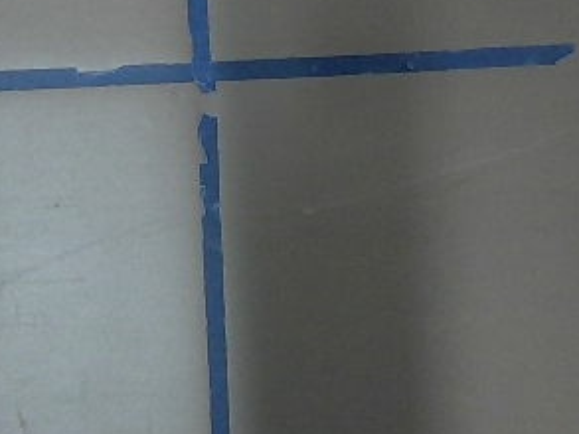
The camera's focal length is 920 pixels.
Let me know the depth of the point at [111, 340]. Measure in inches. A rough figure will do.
19 inches.

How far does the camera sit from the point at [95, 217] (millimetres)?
The camera is 463 millimetres from the point at [95, 217].

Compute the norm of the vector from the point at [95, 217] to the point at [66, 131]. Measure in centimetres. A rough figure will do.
They're about 5 centimetres apart.

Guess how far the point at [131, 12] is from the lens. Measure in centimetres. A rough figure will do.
The depth is 44 centimetres.

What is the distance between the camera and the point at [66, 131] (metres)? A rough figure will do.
0.45 metres.

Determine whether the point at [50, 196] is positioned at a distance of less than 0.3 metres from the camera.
Nope.

